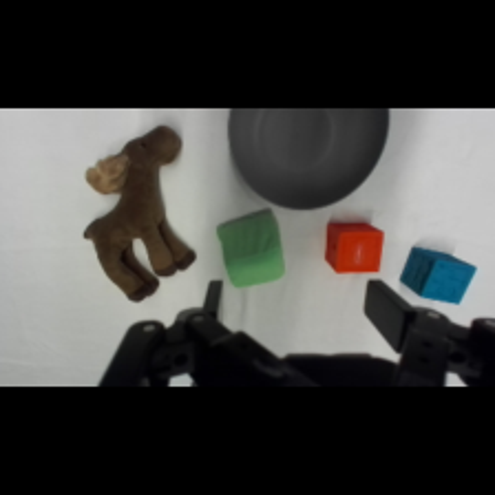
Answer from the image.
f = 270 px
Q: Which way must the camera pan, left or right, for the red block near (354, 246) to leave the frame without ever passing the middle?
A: Left
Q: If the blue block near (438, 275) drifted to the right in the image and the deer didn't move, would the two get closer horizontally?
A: No
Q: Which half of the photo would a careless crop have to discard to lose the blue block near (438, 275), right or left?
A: Right
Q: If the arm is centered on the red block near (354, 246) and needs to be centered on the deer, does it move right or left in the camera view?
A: Left
